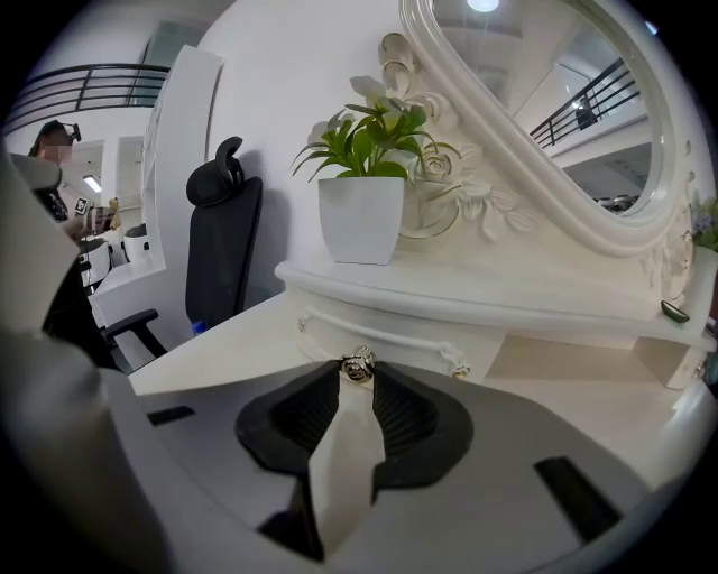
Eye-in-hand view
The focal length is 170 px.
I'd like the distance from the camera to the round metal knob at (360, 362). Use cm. The camera is 10.3 centimetres from the round metal knob at (360, 362).
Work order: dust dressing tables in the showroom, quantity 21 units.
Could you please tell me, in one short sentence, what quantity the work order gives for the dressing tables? The work order gives a quantity of 21 units.
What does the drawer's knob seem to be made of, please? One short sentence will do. It seems to be made of metal.
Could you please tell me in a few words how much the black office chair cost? Sorry, the photo can't show that.
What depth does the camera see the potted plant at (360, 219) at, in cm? About 12.2 centimetres from the camera.
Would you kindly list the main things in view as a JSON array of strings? ["potted plant", "mirror", "dressing table", "drawer", "office chair", "person", "railing", "gripper"]
